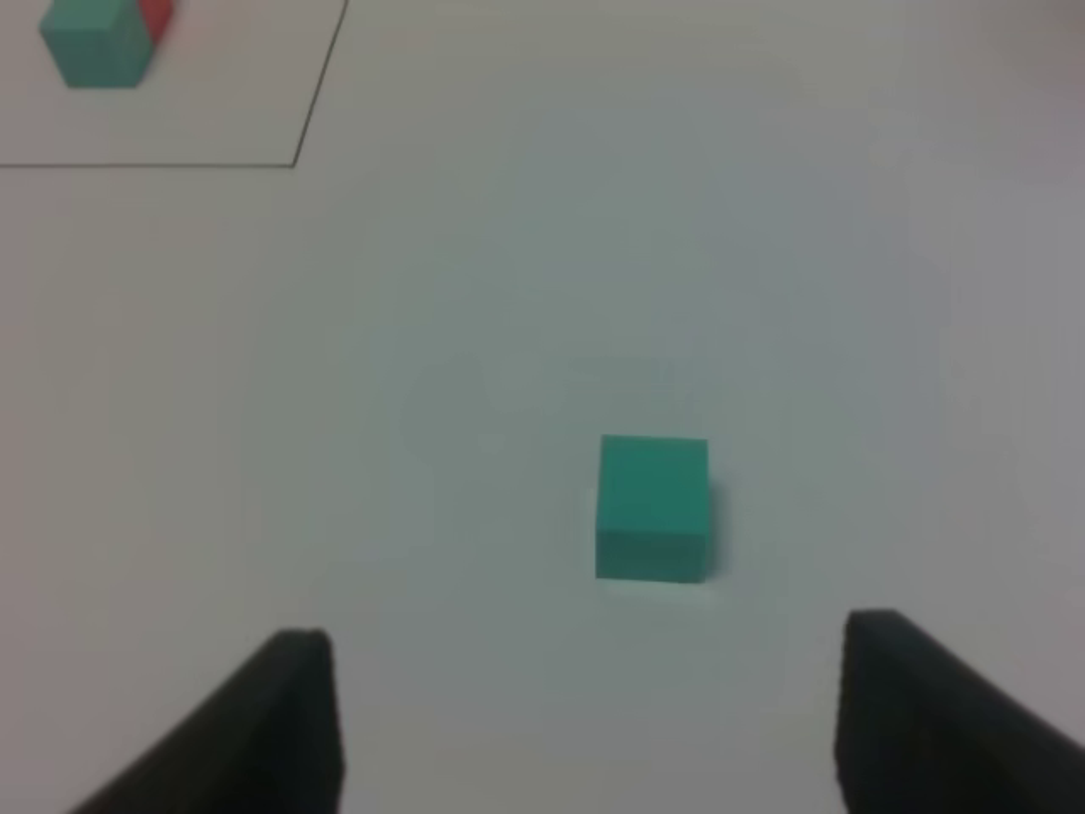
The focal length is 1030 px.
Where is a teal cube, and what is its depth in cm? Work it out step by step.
Location: (653, 511)
Edges: (655, 581), (661, 438)
Size in the image = √((661 - 655)² + (581 - 438)²) = 143 px
Physical size ≈ 5.3 cm
Depth = focal length × physical size / size in the image = 1030 × 5.3 / 143 = 38.2 cm
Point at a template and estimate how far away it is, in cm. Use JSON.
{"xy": [221, 102], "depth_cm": 57.2}
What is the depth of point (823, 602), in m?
0.383
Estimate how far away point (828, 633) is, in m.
0.376
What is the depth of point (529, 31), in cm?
60.5
